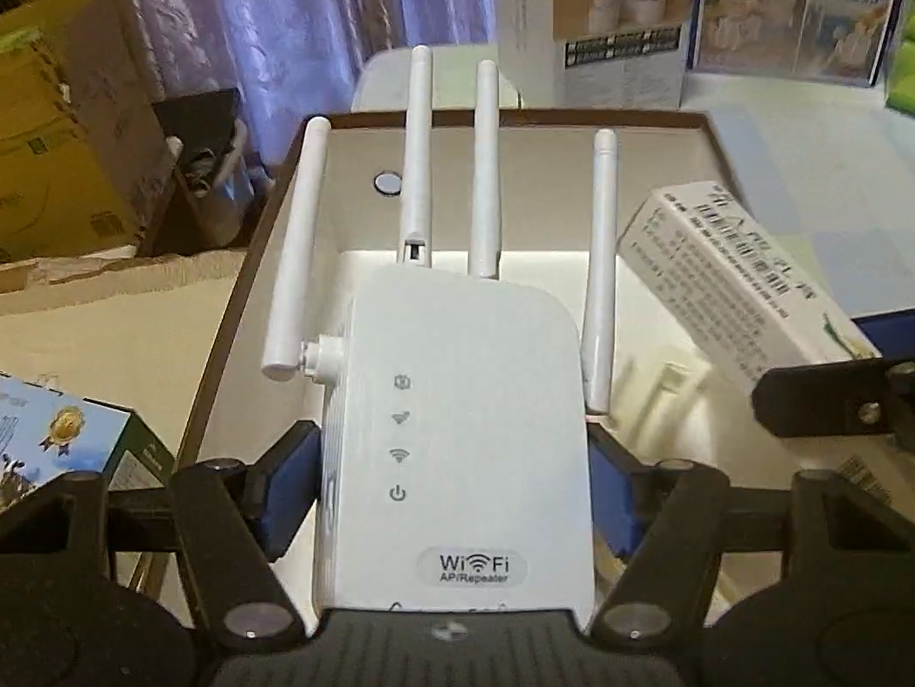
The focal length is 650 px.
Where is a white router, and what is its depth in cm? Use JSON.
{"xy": [460, 401], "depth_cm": 12.8}
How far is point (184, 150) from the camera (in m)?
1.371
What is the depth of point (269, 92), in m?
1.611
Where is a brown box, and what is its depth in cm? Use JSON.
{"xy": [36, 150], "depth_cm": 84.3}
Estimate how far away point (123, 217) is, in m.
0.963
